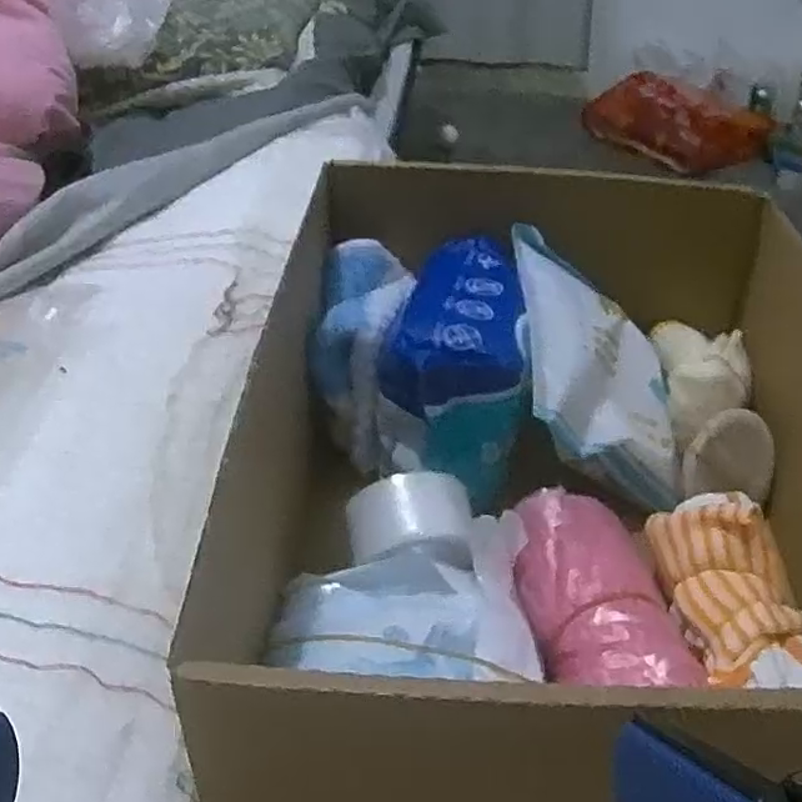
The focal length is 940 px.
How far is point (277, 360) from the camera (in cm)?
30.9
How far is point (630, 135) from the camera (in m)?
2.022
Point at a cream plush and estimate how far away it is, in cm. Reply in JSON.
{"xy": [702, 379], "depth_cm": 36.0}
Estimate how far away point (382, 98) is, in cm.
85.6
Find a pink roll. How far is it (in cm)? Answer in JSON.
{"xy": [602, 603], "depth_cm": 29.4}
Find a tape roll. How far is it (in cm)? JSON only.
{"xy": [415, 522], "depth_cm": 32.0}
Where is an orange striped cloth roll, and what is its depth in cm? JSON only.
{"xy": [740, 597], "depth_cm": 29.5}
